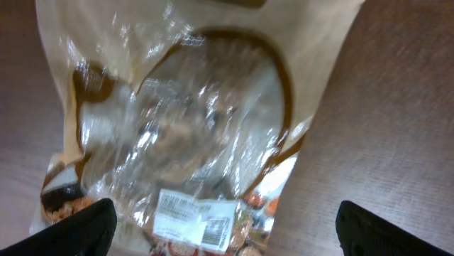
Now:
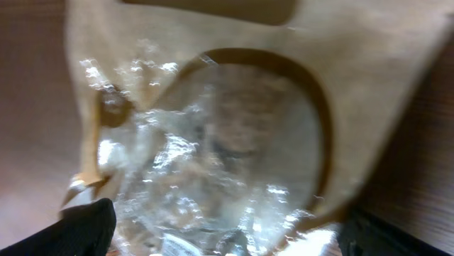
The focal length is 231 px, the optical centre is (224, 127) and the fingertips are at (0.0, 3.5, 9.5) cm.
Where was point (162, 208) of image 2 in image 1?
[155, 171]
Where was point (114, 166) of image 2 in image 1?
[98, 140]
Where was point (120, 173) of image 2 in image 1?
[106, 147]
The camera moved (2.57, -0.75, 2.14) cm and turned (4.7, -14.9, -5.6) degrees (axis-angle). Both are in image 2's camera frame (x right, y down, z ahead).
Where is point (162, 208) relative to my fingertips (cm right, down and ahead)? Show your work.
In image 1: (155, 171)
Lens distortion: small
With the camera's turn undone = (155, 171) rotated by (-4.7, 14.9, 5.6) degrees = (212, 185)
Shift in x = 212 - 162 = 50 px
Pixels from centre = 212 - 224 = -12 px
Depth = (focal length × move right - pixels from centre × move ahead) / shift = (231 × 2.57 - (-12) × 2.14) / 50 = (593.67 - (-25.68)) / 50 = 619.35 / 50 = 12.4 cm
Right of the camera = (x - centre x) × depth / focal length = (162 - 224) × 12.4 / 231 = -3.3 cm
Down from the camera = (y - centre y) × depth / focal length = (208 - 127) × 12.4 / 231 = 4.3 cm
From the fingertips = (right, down, depth) - fingertips = (-3.3, 4.3, 12.4) - (0.0, 3.5, 9.5) = (-3.3, 0.8, 2.9) cm
If I closed now, would that point be between the fingertips? no
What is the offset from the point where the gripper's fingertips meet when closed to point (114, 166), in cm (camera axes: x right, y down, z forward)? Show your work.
In image 1: (98, 140)
Lens distortion: small
With the camera's turn undone = (98, 140) rotated by (-4.7, 14.9, 5.6) degrees = (166, 149)
Shift in x = 166 - 114 = 52 px
Pixels from centre = 166 - 224 = -58 px
Depth = (focal length × move right - pixels from centre × move ahead) / shift = (231 × 2.57 - (-58) × 2.14) / 52 = (593.67 - (-124.12)) / 52 = 717.79 / 52 = 13.8 cm
Right of the camera = (x - centre x) × depth / focal length = (114 - 224) × 13.8 / 231 = -6.6 cm
Down from the camera = (y - centre y) × depth / focal length = (166 - 127) × 13.8 / 231 = 2.3 cm
From the fingertips = (right, down, depth) - fingertips = (-6.6, 2.3, 13.8) - (0.0, 3.5, 9.5) = (-6.6, -1.2, 4.3) cm
If I closed now, would that point be between the fingertips? no
